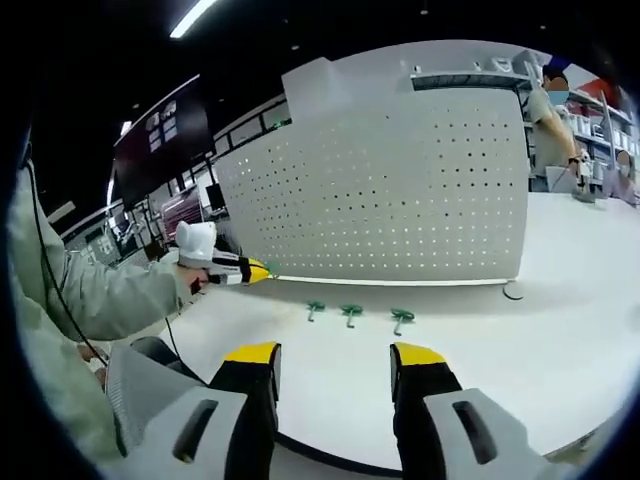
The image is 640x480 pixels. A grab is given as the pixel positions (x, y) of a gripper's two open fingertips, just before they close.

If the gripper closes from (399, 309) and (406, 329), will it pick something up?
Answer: Yes

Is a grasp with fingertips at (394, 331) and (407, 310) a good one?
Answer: Yes

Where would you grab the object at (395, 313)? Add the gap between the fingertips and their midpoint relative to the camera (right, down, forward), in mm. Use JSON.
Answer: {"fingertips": [[386, 323], [416, 310]], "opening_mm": 61, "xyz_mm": [120, 124, 342]}

